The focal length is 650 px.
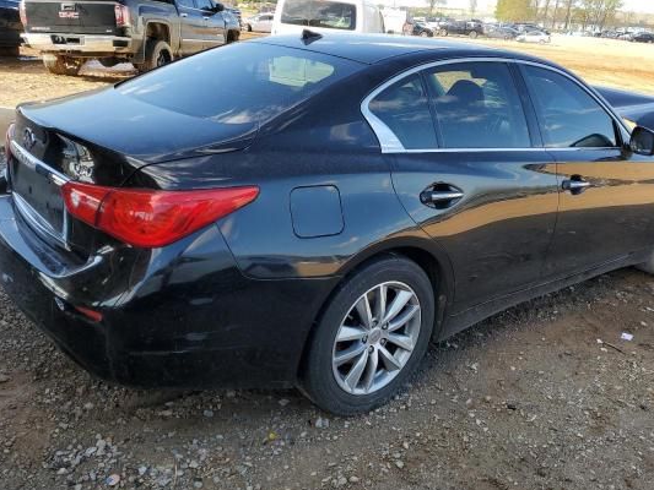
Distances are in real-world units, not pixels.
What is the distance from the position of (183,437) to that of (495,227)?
1.74 m

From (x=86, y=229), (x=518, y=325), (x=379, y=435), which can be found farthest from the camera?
(x=518, y=325)

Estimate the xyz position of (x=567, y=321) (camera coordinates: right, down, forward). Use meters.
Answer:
(1.51, 0.48, 4.04)

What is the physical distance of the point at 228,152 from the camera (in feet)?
7.93

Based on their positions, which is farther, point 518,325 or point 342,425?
point 518,325

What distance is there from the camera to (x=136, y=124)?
2621mm

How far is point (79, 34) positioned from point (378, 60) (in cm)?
932

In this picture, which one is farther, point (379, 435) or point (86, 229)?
point (379, 435)

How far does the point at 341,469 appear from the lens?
2638 millimetres

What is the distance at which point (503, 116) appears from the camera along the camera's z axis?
340cm

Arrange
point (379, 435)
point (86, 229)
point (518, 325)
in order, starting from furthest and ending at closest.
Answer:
1. point (518, 325)
2. point (379, 435)
3. point (86, 229)

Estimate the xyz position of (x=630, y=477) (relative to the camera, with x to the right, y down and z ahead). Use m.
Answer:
(1.28, 0.98, 2.71)

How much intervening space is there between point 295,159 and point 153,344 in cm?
86

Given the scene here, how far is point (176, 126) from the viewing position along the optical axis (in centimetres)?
260

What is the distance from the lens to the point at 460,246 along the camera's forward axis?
10.0ft

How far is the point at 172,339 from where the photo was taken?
2366 millimetres

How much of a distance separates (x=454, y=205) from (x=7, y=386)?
2.16 metres

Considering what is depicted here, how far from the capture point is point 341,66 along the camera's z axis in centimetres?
298

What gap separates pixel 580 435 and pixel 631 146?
1.96 metres

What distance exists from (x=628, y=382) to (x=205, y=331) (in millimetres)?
2333

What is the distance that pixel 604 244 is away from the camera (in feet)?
13.1

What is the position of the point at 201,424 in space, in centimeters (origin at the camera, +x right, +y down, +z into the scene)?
(-54, 77, 283)

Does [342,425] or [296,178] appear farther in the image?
[342,425]
